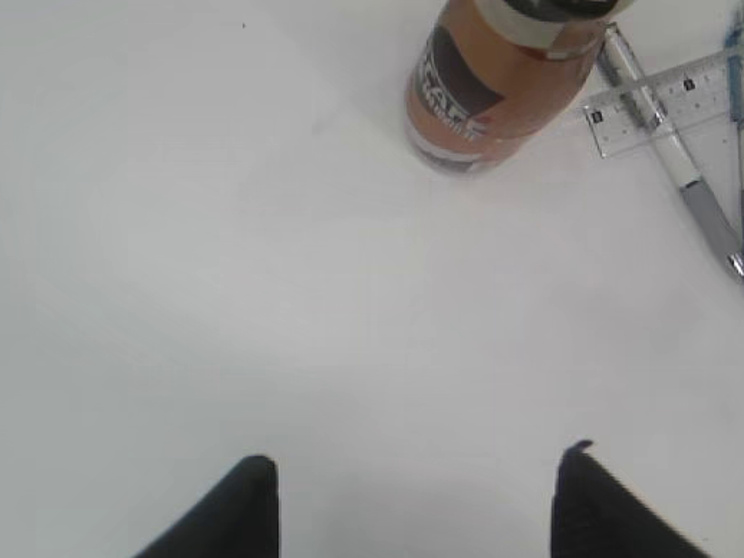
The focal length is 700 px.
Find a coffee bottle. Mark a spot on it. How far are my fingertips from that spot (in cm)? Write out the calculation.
Where the fingertips would meet: pixel (418, 504), depth: about 12.0 cm
Coffee bottle: pixel (504, 63), depth: about 22.8 cm
Ahead = object depth - fingertip depth = 22.8 - 12.0 = 10.8 cm
Right of the fingertips: about 3.0 cm
Down from the fingertips: about -11.4 cm
Total distance = sqrt(ahead^2 + right^2 + down^2) = sqrt(10.8^2 + 3.0^2 + (-11.4)^2) = 16.0 cm
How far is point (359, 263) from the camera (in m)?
0.316
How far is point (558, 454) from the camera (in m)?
0.329
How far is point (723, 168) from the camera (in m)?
0.351
